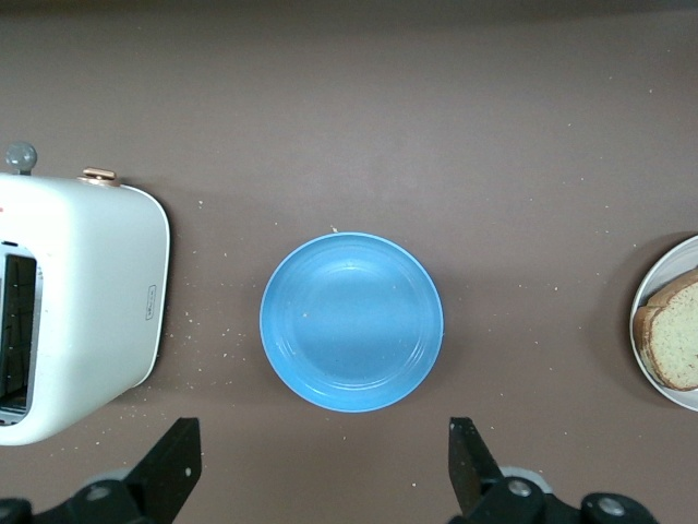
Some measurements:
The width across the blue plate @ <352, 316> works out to 0.197 m.
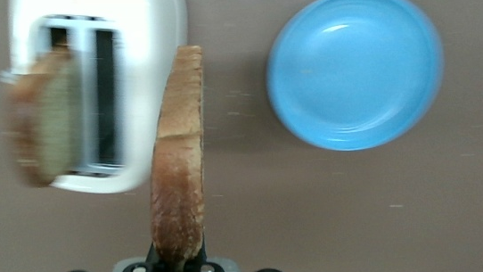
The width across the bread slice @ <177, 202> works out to 0.017 m.
